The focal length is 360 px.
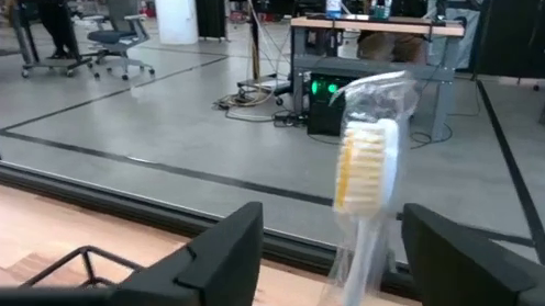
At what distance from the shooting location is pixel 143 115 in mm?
3276

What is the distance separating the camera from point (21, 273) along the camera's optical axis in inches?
12.73

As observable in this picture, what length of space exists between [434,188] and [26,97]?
386.6 cm

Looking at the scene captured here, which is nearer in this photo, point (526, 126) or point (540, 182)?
point (540, 182)

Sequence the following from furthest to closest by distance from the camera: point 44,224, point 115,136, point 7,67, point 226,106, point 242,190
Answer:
point 7,67
point 226,106
point 115,136
point 242,190
point 44,224

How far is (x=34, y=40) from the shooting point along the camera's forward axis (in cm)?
494.3

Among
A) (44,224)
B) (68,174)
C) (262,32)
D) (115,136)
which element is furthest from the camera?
(262,32)

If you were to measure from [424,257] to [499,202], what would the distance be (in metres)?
2.255

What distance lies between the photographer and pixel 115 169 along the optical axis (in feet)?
7.778

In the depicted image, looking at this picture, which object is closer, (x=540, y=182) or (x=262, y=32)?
(x=540, y=182)

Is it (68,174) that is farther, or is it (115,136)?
(115,136)

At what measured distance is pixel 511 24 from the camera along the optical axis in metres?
4.019

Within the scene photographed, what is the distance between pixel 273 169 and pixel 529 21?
3.755 metres

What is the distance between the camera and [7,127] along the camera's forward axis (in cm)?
300.1

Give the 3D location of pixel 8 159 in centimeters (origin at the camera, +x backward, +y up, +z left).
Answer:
(-250.6, -4.5, 176.2)

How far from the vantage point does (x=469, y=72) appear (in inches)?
174.14

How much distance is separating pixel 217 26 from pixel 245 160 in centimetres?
465.3

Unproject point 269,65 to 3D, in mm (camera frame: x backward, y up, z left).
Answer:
(-4148, 1015, 25)

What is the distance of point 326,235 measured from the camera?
68.40 inches

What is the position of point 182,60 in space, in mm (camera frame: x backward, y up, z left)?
(-5329, 1348, 1298)

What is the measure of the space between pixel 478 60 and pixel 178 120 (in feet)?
12.122

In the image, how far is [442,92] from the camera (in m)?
2.738

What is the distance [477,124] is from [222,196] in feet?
7.856
